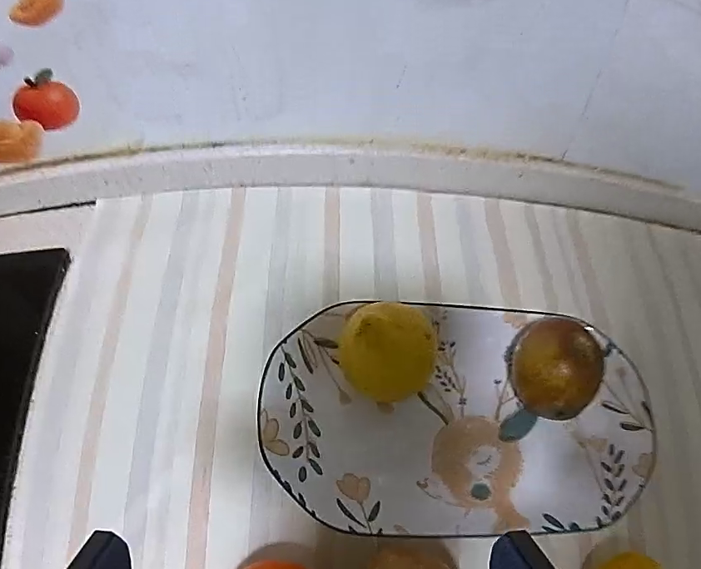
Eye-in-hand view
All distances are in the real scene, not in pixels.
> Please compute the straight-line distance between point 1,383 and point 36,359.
3.5cm
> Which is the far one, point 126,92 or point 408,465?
Point 126,92
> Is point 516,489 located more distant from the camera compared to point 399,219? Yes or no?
No
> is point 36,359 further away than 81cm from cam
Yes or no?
No
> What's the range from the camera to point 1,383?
32.5cm
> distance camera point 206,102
38.2cm
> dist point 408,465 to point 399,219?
21.1cm
